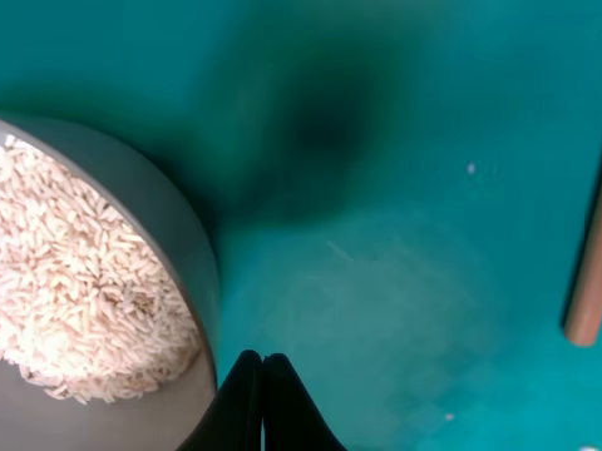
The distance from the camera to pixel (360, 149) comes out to 11.0 centimetres.
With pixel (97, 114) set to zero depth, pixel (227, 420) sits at -5.1 centimetres.
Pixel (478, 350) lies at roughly 13.2 centimetres from the camera.
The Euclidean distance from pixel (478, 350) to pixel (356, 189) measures 6.5 centimetres.
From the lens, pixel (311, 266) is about 12.5 centimetres away.
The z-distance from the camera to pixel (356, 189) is 11.5 centimetres.
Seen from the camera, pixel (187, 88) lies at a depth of 10.8 centimetres.
